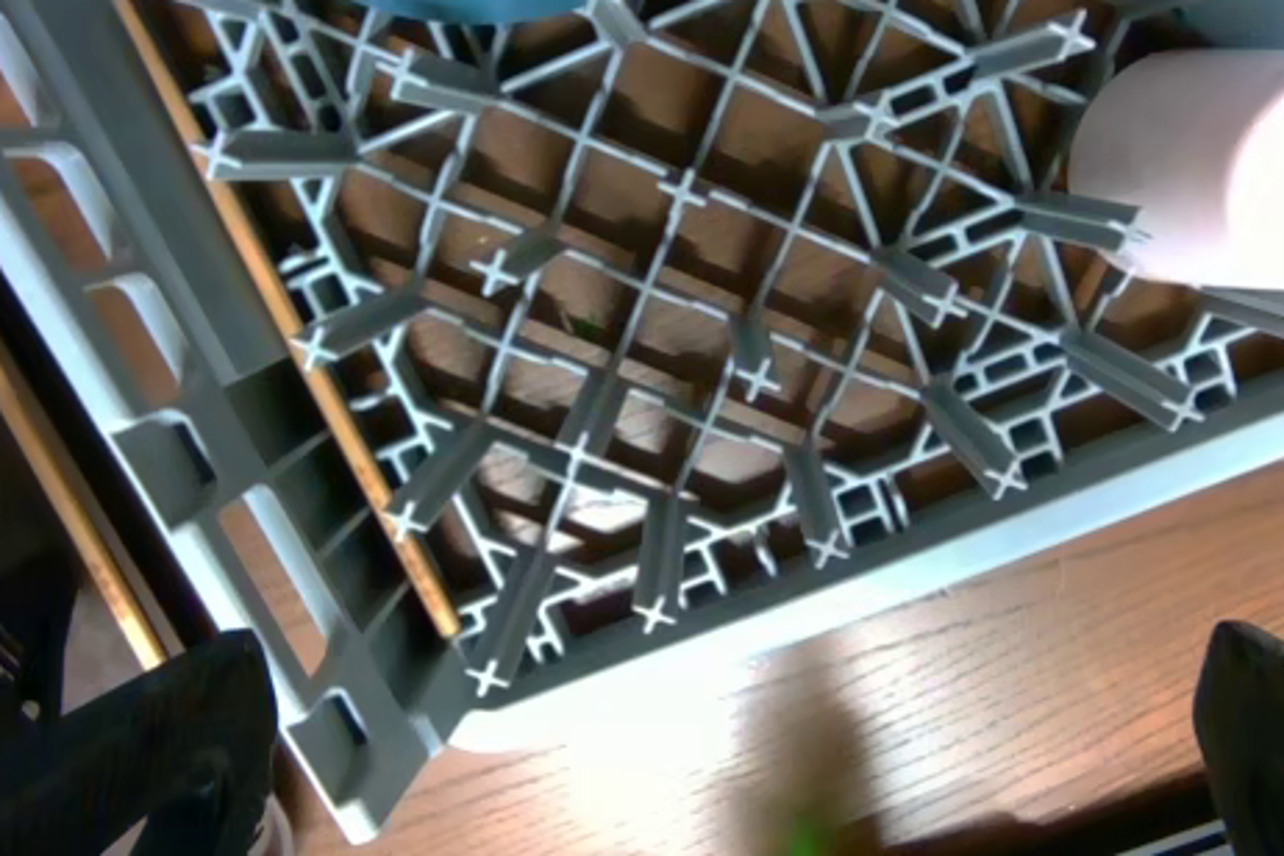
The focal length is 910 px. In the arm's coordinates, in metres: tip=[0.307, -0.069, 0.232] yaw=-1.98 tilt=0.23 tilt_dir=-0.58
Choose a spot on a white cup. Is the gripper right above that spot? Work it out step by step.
White cup: at (1277, 154)
Going straight down, the gripper lands at: (716, 339)
Offset right in the image ≈ 0.136 m
Offset up in the image ≈ 0.062 m
Image right, in the arm's axes = (cos(yaw), sin(yaw)) = (cos(-1.98), sin(-1.98)) = (-0.398, -0.917)
Image up, in the arm's axes = (-sin(yaw), cos(yaw)) = (0.917, -0.398)
Move = offset right × image right + offset up × image up = 0.136 × (-0.398, -0.917) + 0.062 × (0.917, -0.398) = (0.003, -0.149) m
New position = tip + move = (0.307, -0.069) + (0.003, -0.149) = (0.310, -0.218) m
Distance to move = √(0.003² + (-0.149)²) = 0.149 m
Lined up (within 0.02 m)? 0.149 ≥ 0.02, so no
